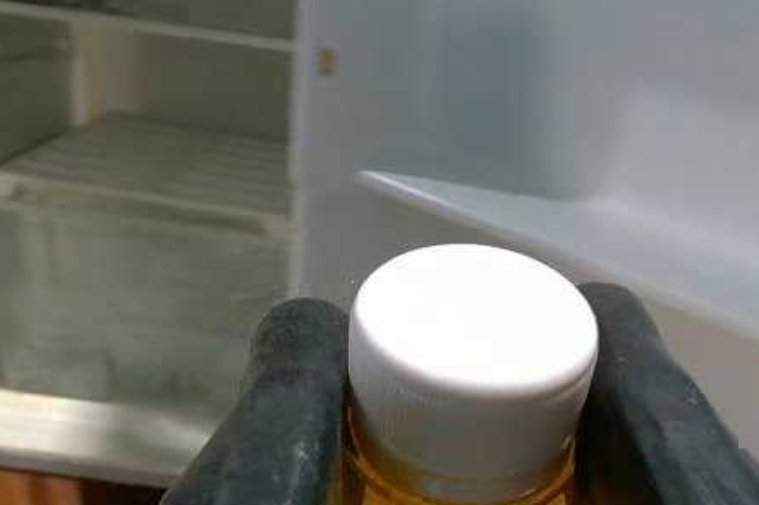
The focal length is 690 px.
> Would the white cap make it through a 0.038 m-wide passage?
yes
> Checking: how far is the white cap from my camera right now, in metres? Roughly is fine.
0.07
